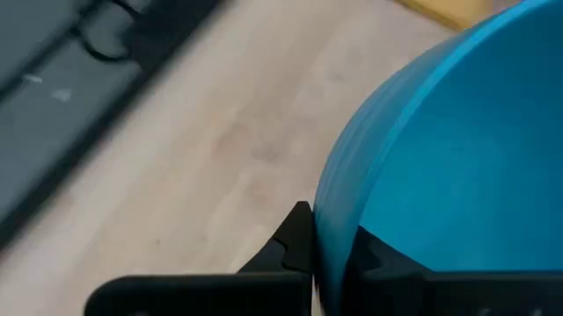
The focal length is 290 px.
- camera range to the spot at pixel (126,244): 12.0 inches
- viewer distance to the spot at pixel (297,262): 2.5 inches
- distance from camera to the spot at pixel (209,37): 15.4 inches
- farther from viewpoint the spot at pixel (375,162) vs the spot at pixel (185,96): the spot at pixel (185,96)
- the spot at pixel (440,234) camera range: 5.4 inches
- lens-to-spot at pixel (107,115) distance: 13.2 inches
